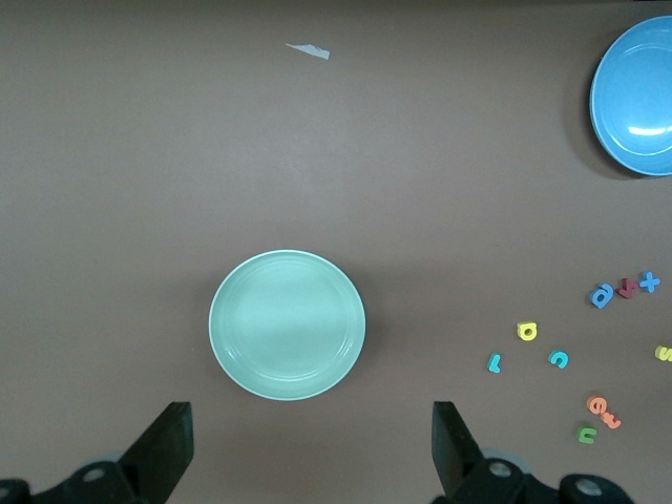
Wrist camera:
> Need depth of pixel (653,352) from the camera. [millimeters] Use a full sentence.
The distance from the camera to pixel (653,352) is 586 millimeters.
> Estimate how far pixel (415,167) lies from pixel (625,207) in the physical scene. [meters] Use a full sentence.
The distance separating pixel (625,207) and pixel (415,167) is roughly 0.302 meters.
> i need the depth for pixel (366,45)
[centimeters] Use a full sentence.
In this image, the depth of pixel (366,45) is roughly 50.9 centimeters.
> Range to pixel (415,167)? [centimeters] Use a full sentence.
Relative to the camera, pixel (415,167) sits at a depth of 53.0 centimeters.
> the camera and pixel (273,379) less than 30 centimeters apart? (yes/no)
No.
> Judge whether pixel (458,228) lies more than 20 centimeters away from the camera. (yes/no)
Yes.
